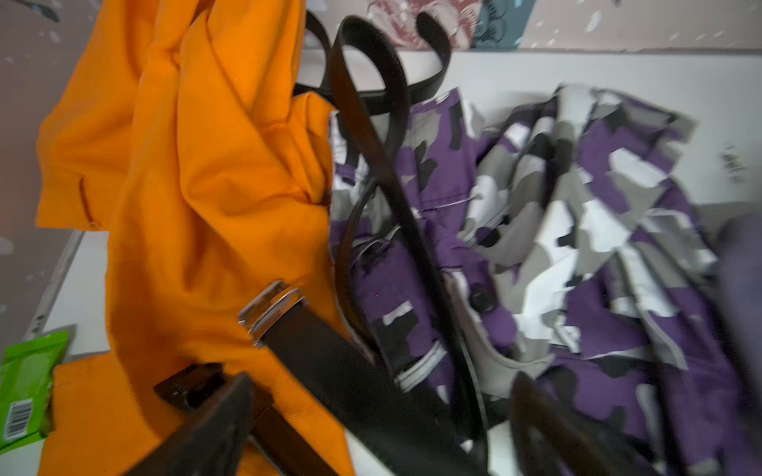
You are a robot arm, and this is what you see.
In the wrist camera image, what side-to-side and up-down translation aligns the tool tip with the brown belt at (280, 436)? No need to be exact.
To aim the arm at the brown belt at (280, 436), jog it 8 centimeters to the left and 13 centimeters down.

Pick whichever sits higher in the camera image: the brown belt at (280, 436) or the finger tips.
In the camera image, the finger tips appear higher than the brown belt at (280, 436).

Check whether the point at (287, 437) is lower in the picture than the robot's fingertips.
Yes.

